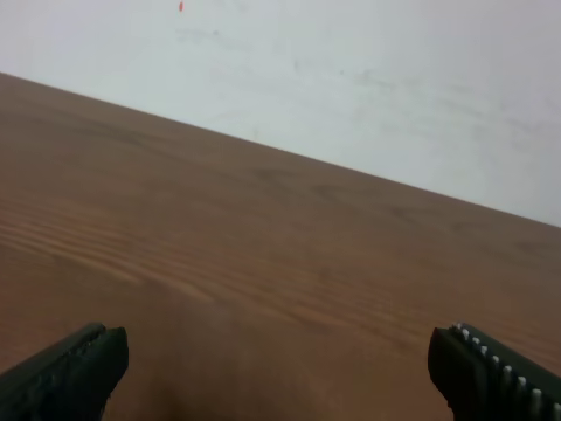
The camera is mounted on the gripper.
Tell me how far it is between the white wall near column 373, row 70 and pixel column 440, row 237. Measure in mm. It comes to 254 millimeters.
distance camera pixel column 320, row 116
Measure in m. Around 0.588 meters.
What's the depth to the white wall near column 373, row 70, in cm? Roughly 54.6 centimeters.
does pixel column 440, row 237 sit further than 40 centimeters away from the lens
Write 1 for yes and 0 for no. 1
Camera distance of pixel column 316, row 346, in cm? Its depth is about 30.7 centimeters.
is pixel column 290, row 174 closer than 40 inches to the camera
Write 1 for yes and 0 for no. 1
